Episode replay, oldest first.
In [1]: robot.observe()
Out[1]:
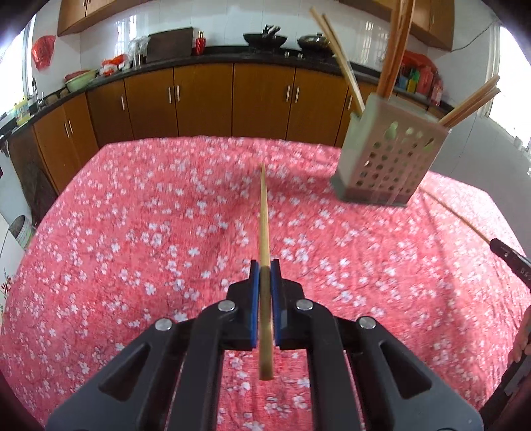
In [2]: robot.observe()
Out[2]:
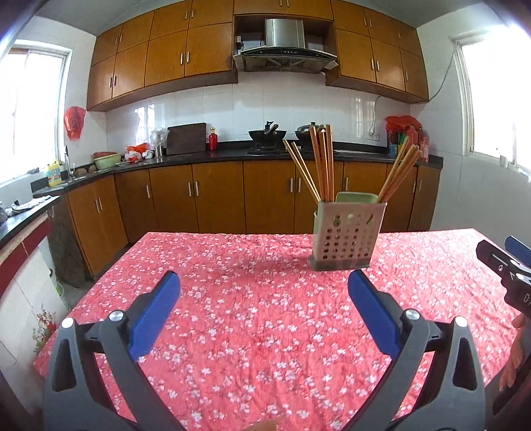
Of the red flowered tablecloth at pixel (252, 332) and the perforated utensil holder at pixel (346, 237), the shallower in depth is the red flowered tablecloth.
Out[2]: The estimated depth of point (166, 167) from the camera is 141.2 cm.
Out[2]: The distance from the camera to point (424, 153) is 148.6 cm.
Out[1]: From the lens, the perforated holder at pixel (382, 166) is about 21.9 cm away.
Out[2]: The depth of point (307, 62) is 140.7 cm.
